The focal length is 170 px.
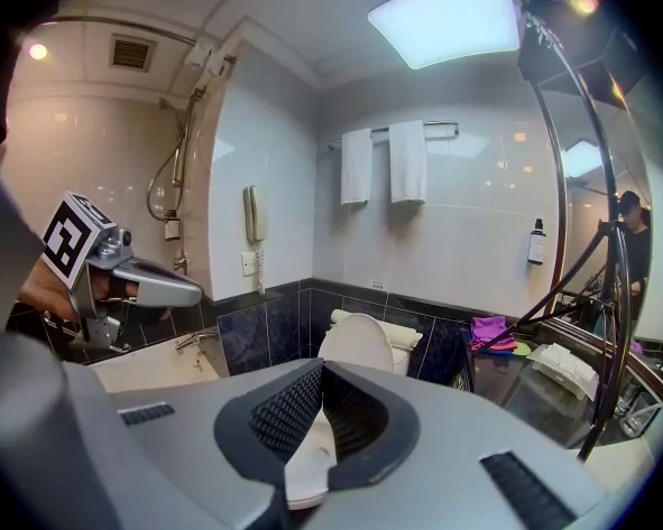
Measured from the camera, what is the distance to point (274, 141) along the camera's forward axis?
26.03 inches

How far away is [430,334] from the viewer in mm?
677

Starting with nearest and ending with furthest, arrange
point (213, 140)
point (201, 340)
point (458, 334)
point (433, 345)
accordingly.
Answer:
point (213, 140), point (458, 334), point (433, 345), point (201, 340)

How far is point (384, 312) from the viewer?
31.06 inches

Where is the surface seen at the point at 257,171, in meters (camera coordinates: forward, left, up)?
(0.623, 0.301, 0.389)

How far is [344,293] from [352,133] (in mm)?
795

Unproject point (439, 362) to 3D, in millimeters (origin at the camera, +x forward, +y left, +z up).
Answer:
(653, -513, -450)

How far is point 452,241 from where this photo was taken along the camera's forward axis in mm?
606

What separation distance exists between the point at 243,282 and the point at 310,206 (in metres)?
0.55

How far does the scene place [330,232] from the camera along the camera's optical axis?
2.988 ft

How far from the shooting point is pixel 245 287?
25.48 inches

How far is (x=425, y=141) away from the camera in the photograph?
605 millimetres

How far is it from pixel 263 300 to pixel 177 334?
0.90 m

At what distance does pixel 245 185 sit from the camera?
0.59m

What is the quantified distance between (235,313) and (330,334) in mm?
415

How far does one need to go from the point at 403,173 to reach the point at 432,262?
380 mm

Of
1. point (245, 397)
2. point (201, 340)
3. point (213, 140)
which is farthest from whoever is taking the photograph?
point (201, 340)

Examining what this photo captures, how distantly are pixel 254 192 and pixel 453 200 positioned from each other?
77.6 centimetres

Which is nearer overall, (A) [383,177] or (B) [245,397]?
(B) [245,397]

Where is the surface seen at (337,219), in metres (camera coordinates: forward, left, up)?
(0.880, -0.030, 0.242)

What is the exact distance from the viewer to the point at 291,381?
0.07m

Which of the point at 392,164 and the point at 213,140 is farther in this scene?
the point at 392,164

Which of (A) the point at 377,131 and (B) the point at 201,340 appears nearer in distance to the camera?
(A) the point at 377,131
